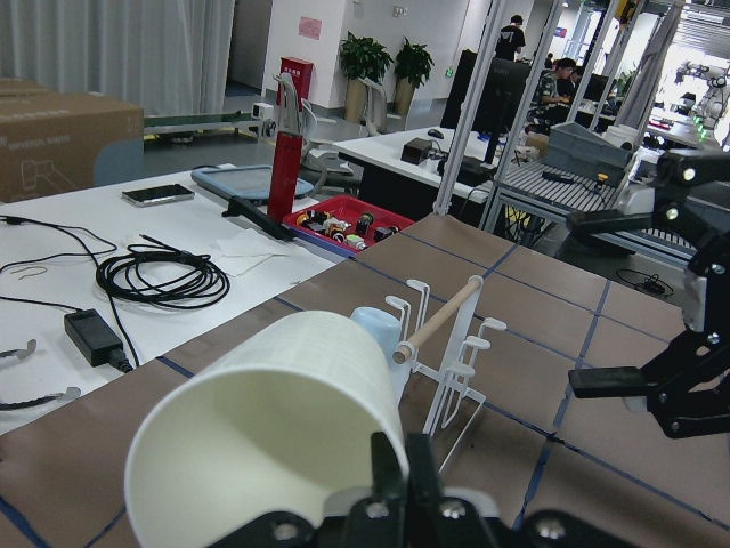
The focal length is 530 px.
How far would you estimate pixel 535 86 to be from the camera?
1.86 meters

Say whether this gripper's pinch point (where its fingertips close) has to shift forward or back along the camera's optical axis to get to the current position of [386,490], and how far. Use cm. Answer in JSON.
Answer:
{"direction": "back", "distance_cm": 3.7}

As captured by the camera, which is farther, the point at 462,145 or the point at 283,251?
the point at 462,145

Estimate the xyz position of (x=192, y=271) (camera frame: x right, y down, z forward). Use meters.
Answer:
(-0.332, -0.010, 0.999)

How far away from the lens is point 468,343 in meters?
0.59

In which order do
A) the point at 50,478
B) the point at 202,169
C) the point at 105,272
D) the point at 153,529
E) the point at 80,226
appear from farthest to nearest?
the point at 202,169 > the point at 80,226 > the point at 105,272 > the point at 50,478 > the point at 153,529

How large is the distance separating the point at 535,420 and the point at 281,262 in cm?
64.7

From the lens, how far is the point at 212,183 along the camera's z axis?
1.42 meters

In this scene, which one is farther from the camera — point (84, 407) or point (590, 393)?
point (84, 407)

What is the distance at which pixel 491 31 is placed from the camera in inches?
48.48

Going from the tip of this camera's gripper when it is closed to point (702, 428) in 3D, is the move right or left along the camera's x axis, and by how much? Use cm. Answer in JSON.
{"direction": "right", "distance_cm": 17.4}

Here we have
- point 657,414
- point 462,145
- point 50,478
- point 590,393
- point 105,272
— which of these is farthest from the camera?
point 462,145

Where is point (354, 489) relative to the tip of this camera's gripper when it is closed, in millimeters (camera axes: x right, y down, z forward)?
(-17, 15, 20)

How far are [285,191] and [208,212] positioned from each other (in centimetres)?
20.0

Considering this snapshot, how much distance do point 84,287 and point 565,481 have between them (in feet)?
2.69

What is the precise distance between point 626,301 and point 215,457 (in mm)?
1204

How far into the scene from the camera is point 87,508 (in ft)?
1.58

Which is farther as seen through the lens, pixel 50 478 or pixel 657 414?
pixel 50 478

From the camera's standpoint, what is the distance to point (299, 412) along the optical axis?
0.20m

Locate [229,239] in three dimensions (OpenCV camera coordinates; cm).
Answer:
(-31.6, -8.5, 121.3)

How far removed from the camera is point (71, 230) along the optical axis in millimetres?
1095

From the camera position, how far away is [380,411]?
0.14 metres

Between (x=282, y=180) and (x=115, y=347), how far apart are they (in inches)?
26.11

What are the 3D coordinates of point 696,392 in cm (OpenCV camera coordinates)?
(18.3, 6.5, 29.4)

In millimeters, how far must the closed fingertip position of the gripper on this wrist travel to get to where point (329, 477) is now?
43

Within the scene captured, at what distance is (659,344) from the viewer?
104.3cm

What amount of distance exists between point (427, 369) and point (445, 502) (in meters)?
0.68
